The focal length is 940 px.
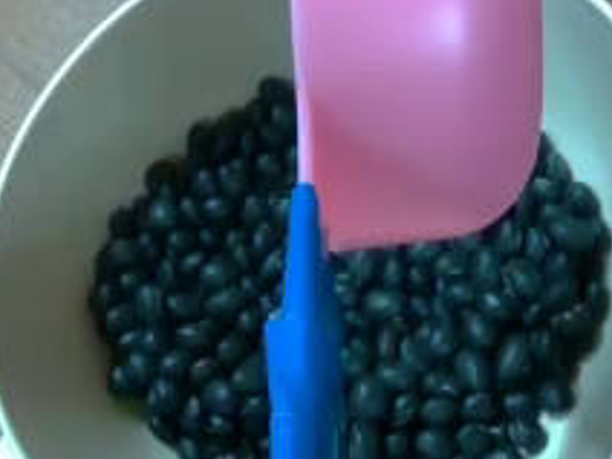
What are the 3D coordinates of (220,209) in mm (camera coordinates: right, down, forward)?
(-24, -6, 265)

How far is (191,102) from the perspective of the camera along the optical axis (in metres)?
0.276

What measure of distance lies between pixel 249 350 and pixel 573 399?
8.4cm

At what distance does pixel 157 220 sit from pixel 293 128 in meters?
0.047

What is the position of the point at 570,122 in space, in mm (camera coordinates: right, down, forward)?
(69, -28, 243)

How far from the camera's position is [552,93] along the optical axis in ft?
0.791

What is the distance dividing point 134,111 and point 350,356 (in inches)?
3.62

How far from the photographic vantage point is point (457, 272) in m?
0.250

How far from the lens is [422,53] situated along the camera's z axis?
123mm

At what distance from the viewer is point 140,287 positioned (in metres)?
0.258

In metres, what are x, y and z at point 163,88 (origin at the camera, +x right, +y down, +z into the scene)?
(-0.041, -0.040, 0.267)

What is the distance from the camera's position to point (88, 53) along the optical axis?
9.73 inches

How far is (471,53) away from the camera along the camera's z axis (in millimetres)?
123

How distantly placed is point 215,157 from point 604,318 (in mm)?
118

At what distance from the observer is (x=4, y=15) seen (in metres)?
0.405

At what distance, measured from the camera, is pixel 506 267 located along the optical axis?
0.244 m

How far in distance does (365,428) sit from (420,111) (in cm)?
12.8
